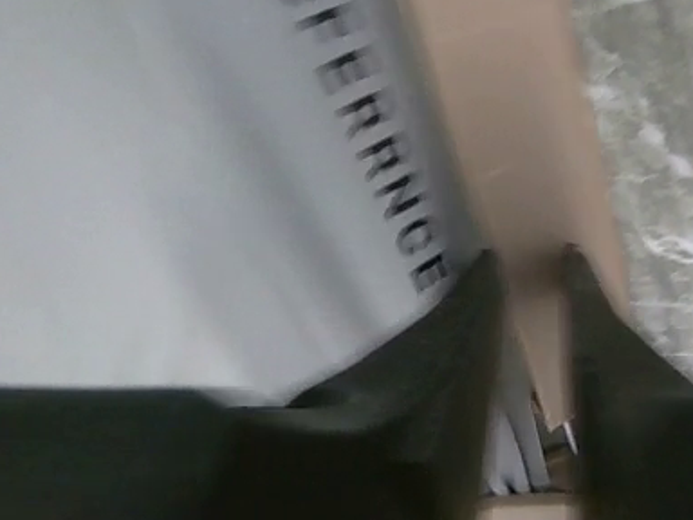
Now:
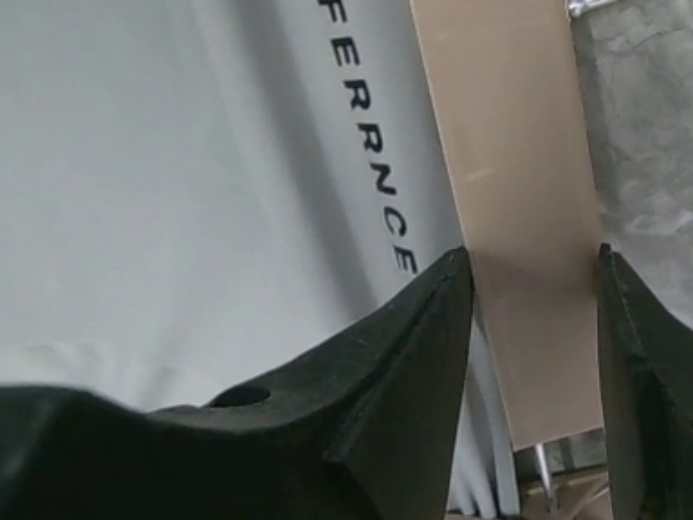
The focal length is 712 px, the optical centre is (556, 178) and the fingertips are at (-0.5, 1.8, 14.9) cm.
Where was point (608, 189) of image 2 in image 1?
out of view
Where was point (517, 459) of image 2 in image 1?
[546, 437]
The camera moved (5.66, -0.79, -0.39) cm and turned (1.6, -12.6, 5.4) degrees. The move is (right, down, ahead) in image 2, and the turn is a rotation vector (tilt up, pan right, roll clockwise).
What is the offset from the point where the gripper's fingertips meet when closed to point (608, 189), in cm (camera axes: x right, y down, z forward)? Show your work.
Match in image 1: out of view, so can't triangulate
Depth ≈ 15.6 cm
Right of the camera = (x - centre x) × depth / focal length = (608 - 556) × 15.6 / 712 = 1.1 cm
Down from the camera = (y - centre y) × depth / focal length = (189 - 178) × 15.6 / 712 = 0.2 cm
From the fingertips = (right, down, depth) - fingertips = (1.1, 0.2, 15.6) - (-0.5, 1.8, 14.9) = (1.6, -1.6, 0.7) cm
Between the fingers? no
